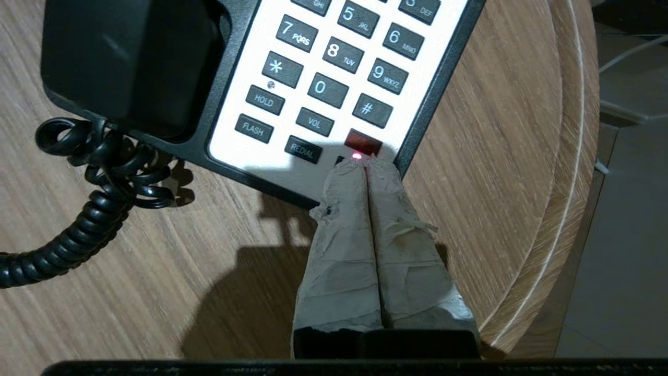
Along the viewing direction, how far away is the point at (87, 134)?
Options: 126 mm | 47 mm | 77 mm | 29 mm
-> 126 mm
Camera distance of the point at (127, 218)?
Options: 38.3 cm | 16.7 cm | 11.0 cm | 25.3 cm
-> 16.7 cm
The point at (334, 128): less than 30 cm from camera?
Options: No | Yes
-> Yes
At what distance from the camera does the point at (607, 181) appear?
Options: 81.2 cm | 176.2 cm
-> 81.2 cm
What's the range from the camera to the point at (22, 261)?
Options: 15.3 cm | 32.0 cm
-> 15.3 cm
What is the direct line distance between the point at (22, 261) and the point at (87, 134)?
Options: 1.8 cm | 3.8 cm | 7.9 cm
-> 7.9 cm
